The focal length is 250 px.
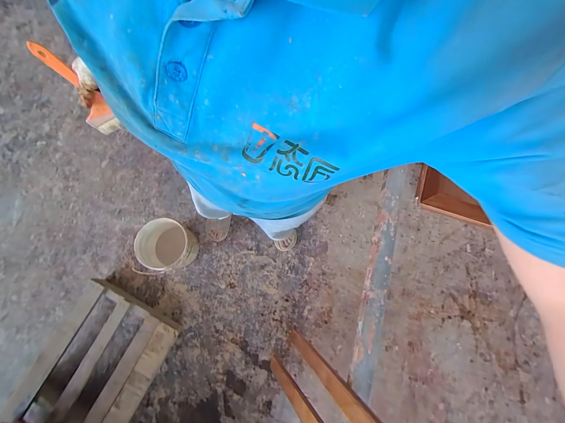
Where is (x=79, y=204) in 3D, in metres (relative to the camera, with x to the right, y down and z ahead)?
(-1.059, -0.039, 1.312)

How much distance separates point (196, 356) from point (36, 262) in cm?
92.1

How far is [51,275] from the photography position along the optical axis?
122.0 cm

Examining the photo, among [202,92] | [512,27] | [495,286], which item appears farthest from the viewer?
[495,286]

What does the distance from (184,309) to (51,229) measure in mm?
800

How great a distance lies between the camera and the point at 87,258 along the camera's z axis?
124.3cm

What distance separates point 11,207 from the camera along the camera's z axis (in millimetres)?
1299

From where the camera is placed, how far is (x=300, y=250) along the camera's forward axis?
1252mm

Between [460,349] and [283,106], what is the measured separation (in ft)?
4.76

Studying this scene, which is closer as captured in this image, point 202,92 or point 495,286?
point 202,92

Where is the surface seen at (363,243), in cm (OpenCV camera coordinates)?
(40.7, 16.2, 126.0)

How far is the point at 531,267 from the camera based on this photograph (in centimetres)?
19.1

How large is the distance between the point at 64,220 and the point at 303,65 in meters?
1.59

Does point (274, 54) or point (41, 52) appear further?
point (41, 52)

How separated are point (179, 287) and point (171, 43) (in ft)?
4.00

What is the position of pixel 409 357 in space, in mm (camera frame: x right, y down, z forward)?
(581, 668, 1146)

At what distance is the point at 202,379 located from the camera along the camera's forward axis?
111.2cm

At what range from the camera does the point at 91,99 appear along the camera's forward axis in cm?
56.1

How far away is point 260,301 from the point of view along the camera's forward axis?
1.20m

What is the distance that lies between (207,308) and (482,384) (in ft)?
4.23

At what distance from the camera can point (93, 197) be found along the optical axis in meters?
1.34

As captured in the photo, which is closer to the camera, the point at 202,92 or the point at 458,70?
the point at 458,70

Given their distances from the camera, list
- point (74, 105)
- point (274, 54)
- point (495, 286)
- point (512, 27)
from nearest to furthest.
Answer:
point (512, 27) → point (274, 54) → point (495, 286) → point (74, 105)
